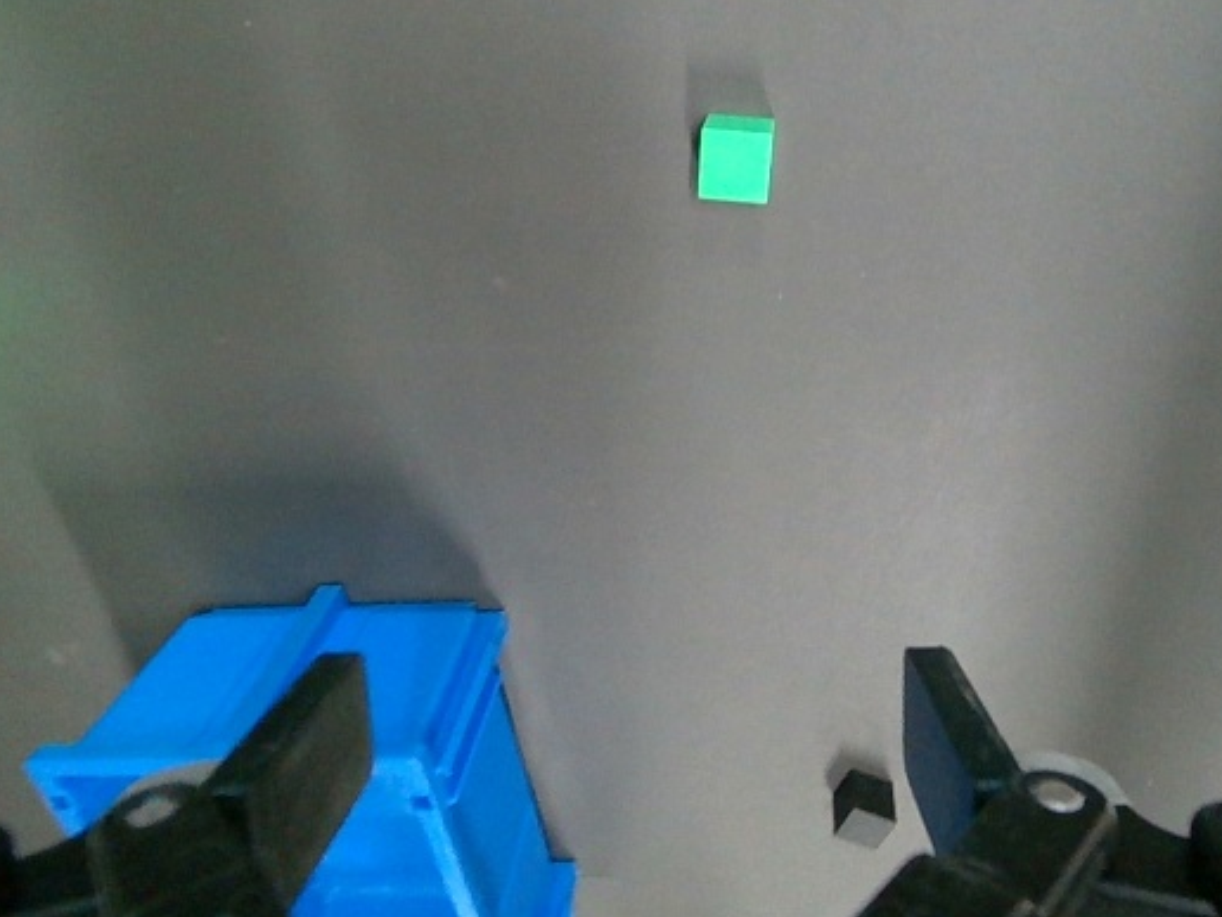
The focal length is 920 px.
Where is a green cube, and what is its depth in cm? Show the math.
Location: (732, 140)
Edge pixels: (736, 117), (736, 202)
Apparent size = 202 - 117 = 85 px
Physical size ≈ 4.1 cm
Depth = focal length × physical size / apparent size = 920 × 4.1 / 85 = 44.4 cm
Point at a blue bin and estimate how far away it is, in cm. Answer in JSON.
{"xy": [444, 839], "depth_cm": 53.5}
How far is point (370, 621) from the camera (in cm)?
63.1
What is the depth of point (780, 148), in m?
0.48
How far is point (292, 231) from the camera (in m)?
0.53
